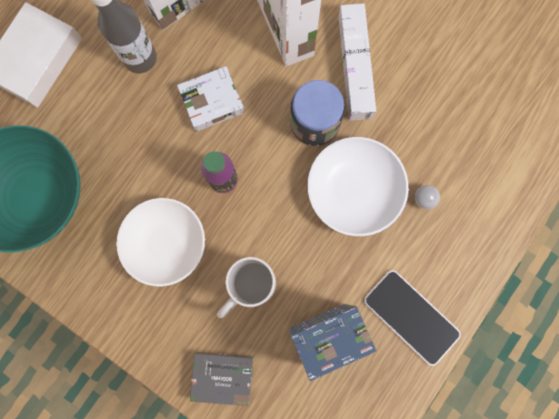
Operator: How far from the camera would you say the bowl at (14, 189) is, in m?
Robot: ~0.977 m
Operator: How far from the camera would you say pixel (475, 354) is, in m?
Robot: ~1.632 m
Operator: How far from the camera would you say the bottle at (219, 172) is, in m?
Robot: ~0.863 m
Operator: How far from the camera would you say the box at (332, 340) is, in m?
Robot: ~0.776 m
Operator: How far from the camera would you say pixel (450, 322) is, in m?
Robot: ~0.940 m
